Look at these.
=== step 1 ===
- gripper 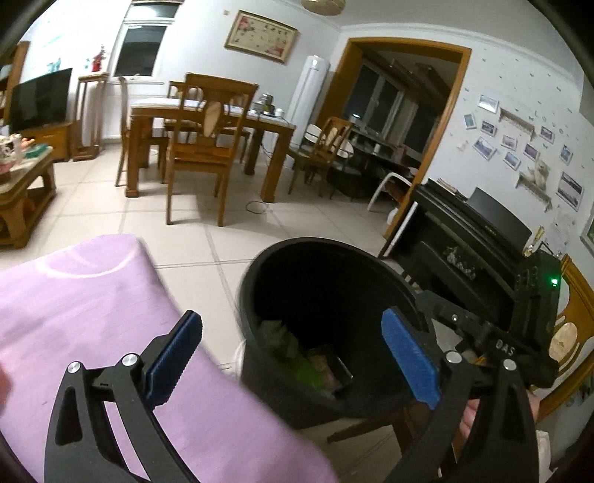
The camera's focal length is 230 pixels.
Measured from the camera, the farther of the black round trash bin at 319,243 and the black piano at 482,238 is the black piano.
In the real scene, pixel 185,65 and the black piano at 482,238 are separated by 368 cm, point to point.
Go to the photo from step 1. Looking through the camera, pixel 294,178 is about 239 cm away.
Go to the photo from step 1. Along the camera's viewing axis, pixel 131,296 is 18 cm out.
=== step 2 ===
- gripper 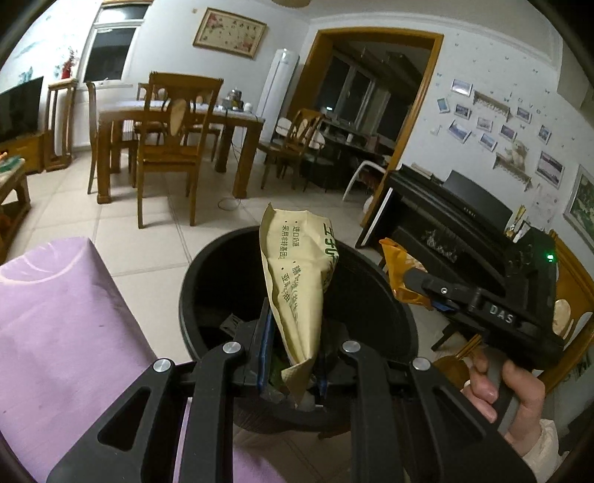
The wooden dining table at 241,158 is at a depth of 185 cm.
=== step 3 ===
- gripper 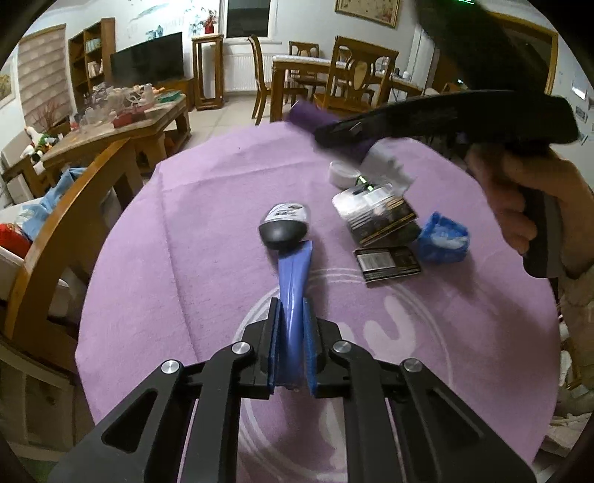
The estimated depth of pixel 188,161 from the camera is 23 cm.
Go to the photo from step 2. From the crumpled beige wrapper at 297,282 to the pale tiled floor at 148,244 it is 138 cm.
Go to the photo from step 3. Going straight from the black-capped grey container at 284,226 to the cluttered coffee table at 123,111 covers 191 cm.
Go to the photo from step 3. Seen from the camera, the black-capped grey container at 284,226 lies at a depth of 16 cm.
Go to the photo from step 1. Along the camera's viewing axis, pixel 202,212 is 163 cm out.
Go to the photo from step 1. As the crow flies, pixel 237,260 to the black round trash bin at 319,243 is 105 cm.
